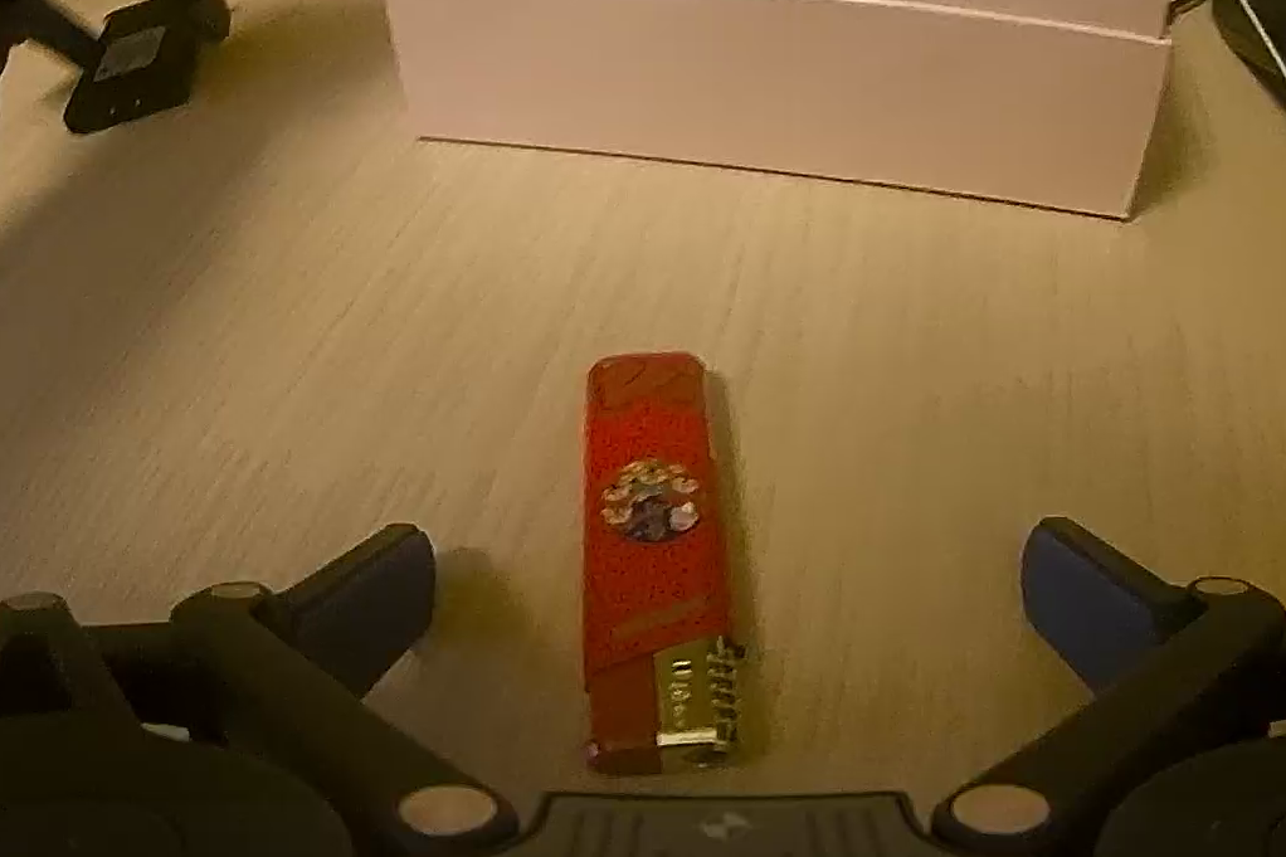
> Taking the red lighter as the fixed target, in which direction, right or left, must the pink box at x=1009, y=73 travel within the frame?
Left.
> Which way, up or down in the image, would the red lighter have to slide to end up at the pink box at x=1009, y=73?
Up.
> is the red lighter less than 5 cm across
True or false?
True.
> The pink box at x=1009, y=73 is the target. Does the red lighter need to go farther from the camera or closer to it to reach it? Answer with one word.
Farther.
